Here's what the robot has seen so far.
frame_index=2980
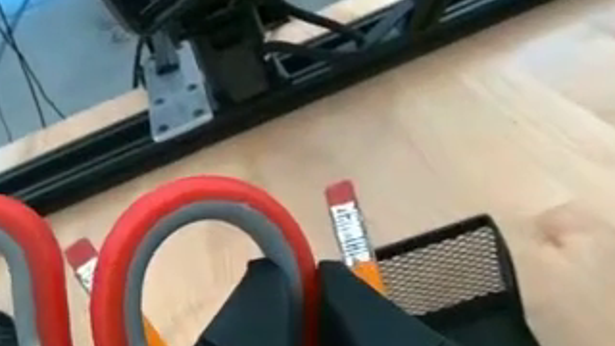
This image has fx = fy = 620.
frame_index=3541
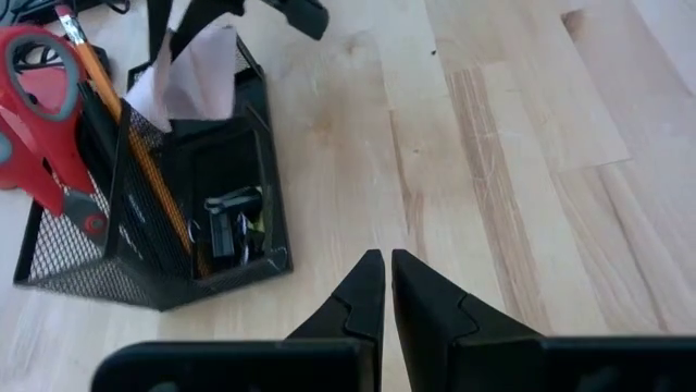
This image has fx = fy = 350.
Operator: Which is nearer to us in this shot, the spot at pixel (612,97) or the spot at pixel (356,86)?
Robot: The spot at pixel (612,97) is closer to the camera.
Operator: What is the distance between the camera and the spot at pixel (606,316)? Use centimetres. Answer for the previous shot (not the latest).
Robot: The camera is 26.3 centimetres from the spot at pixel (606,316).
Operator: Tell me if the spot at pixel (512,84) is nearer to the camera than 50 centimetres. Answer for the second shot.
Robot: yep
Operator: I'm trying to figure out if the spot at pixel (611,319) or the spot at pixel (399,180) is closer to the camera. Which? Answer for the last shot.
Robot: The spot at pixel (611,319) is closest.
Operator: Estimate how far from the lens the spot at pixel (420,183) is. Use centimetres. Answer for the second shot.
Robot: The camera is 24.1 centimetres from the spot at pixel (420,183).
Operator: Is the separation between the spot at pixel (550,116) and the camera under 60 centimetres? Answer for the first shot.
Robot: yep
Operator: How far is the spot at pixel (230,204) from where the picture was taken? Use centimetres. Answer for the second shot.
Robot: About 25.2 centimetres.
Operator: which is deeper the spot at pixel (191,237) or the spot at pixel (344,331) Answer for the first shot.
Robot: The spot at pixel (191,237) is the farther one.
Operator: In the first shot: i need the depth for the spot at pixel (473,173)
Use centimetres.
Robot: The depth is 35.9 centimetres.
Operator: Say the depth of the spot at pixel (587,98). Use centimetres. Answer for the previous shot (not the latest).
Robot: It's 38.1 centimetres away.
